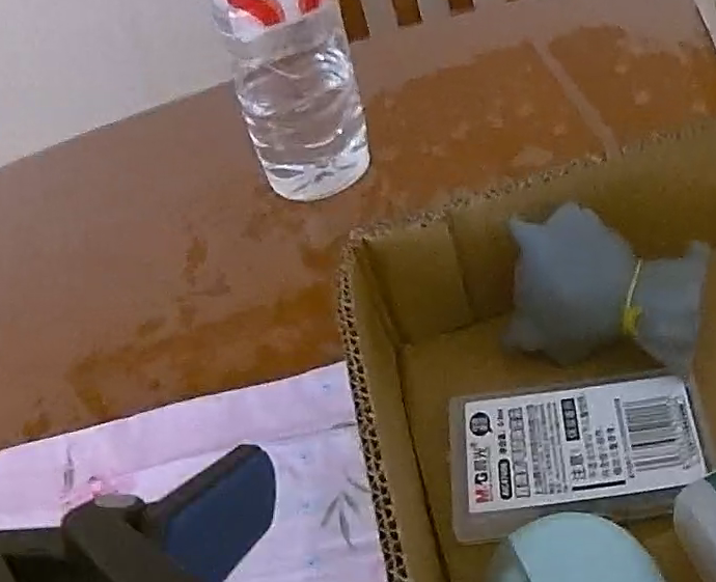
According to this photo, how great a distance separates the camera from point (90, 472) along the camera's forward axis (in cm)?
32.0

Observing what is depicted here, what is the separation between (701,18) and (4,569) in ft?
1.652

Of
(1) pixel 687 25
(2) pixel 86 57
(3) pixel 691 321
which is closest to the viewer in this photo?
(3) pixel 691 321

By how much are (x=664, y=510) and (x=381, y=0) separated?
102.7 centimetres

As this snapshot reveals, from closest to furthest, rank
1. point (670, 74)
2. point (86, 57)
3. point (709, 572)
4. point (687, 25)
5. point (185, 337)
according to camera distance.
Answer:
point (709, 572) < point (185, 337) < point (670, 74) < point (687, 25) < point (86, 57)

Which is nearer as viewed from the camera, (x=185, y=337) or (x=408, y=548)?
(x=408, y=548)

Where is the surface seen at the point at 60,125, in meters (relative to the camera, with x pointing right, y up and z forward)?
(-0.518, 0.274, 1.238)

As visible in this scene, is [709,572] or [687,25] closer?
[709,572]

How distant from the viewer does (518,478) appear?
0.791 feet

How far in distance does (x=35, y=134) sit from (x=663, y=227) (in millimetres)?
1193

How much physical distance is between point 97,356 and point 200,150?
16.9 centimetres

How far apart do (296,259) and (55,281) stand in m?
0.158

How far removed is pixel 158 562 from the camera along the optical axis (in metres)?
0.085

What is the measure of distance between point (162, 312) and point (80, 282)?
0.073 meters

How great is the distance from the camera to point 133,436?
328 millimetres

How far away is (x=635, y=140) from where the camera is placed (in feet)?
1.277

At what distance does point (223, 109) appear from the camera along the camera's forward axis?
52.8cm

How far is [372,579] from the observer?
25.7 centimetres

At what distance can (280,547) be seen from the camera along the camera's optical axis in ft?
0.901

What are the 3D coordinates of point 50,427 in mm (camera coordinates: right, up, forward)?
(-153, -66, 355)

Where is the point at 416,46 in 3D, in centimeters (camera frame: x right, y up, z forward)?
(3.7, 17.0, 52.1)

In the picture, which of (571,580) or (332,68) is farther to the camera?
(332,68)

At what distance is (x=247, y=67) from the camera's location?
1.208ft
